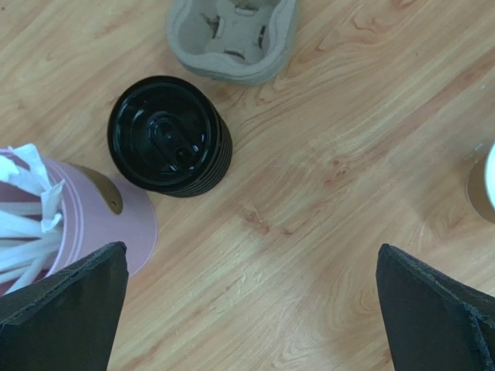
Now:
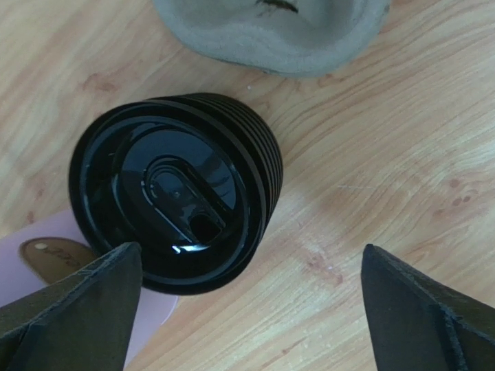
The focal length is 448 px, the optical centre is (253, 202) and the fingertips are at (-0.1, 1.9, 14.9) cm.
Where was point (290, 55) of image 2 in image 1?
[238, 67]
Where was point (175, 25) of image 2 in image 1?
[178, 51]
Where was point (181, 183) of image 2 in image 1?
[173, 130]
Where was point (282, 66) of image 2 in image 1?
[233, 72]
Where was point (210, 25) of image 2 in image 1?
[197, 53]
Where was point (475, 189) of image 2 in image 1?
[348, 166]
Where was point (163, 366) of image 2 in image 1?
[134, 308]
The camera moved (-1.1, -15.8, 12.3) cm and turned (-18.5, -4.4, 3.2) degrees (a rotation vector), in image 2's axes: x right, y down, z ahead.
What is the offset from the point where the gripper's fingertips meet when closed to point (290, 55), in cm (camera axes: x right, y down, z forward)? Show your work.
Match in image 1: (238, 67)
Lens distortion: small
Without the rotation = (238, 67) rotated by (18.5, 4.4, -3.2) degrees = (260, -114)
Shift in y = -114 - 55 = -169 px
Pixels from centre = -114 - 202 = -316 px
Depth = (focal length * move down - pixels from centre * move ahead) / shift = (448 * (-15.8) - (-316) * 12.3) / (-169) = (-7078.4 - (-3886.8)) / (-169) = -3191.6 / (-169) = 18.9 cm
Right of the camera = (x - centre x) * depth / focal length = (290 - 253) * 18.9 / 448 = 1.6 cm
Down from the camera = (y - centre y) * depth / focal length = (55 - 202) * 18.9 / 448 = -6.2 cm
From the fingertips = (right, down, depth) - fingertips = (1.6, -6.2, 18.9) - (-0.1, 1.9, 14.9) = (1.7, -8.1, 4.0) cm
Would closing now pinch that exact spot? no
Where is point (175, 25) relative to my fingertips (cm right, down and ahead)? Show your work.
Match in image 1: (178, 51)
Lens distortion: small
Without the rotation = (178, 51) rotated by (18.5, 4.4, -3.2) degrees = (189, -129)
Shift in y = -129 - 25 = -154 px
Pixels from centre = -129 - 202 = -331 px
Depth = (focal length * move down - pixels from centre * move ahead) / shift = (448 * (-15.8) - (-331) * 12.3) / (-154) = (-7078.4 - (-4071.3)) / (-154) = -3007.1 / (-154) = 19.5 cm
Right of the camera = (x - centre x) * depth / focal length = (175 - 253) * 19.5 / 448 = -3.4 cm
Down from the camera = (y - centre y) * depth / focal length = (25 - 202) * 19.5 / 448 = -7.7 cm
From the fingertips = (right, down, depth) - fingertips = (-3.4, -7.7, 19.5) - (-0.1, 1.9, 14.9) = (-3.3, -9.6, 4.6) cm
Would closing now pinch that exact spot? no
